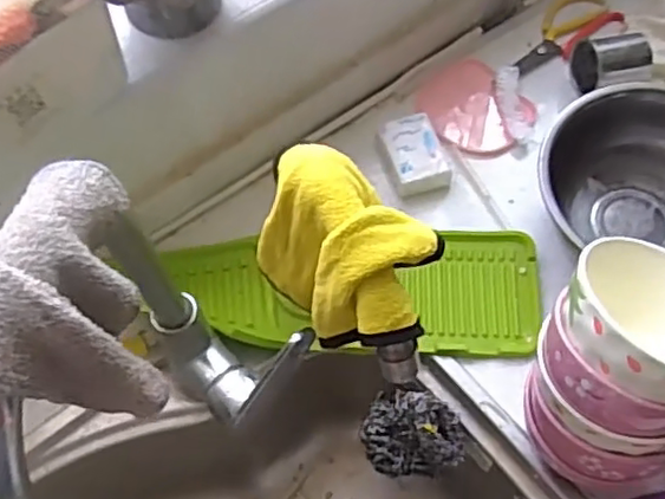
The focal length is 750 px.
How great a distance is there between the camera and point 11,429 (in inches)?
11.84

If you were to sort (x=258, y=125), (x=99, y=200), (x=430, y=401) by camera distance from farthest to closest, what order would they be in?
(x=258, y=125)
(x=430, y=401)
(x=99, y=200)

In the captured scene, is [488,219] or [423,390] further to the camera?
[488,219]

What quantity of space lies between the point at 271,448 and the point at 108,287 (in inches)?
18.57

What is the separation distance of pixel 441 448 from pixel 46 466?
31.3 cm

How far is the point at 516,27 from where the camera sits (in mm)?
800

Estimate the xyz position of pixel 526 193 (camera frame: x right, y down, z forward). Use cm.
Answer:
(18.6, -5.3, 71.2)

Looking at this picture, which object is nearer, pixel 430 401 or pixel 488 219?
pixel 430 401

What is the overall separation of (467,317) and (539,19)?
0.361 m

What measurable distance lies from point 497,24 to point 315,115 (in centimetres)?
23.3

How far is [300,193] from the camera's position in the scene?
0.415 metres

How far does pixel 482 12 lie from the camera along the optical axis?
786 millimetres

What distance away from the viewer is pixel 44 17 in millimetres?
475

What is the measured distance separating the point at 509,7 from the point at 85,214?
0.602 metres

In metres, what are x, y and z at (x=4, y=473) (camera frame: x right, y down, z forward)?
(-0.131, 0.090, 0.304)

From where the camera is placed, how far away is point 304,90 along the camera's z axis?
707mm

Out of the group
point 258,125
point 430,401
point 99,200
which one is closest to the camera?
point 99,200

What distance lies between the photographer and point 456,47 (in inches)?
30.79

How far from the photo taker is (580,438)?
48.1 centimetres

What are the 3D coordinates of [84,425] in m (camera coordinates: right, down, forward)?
(-0.197, 0.140, 0.604)

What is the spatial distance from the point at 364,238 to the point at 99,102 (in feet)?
0.890

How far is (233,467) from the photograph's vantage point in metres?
0.766
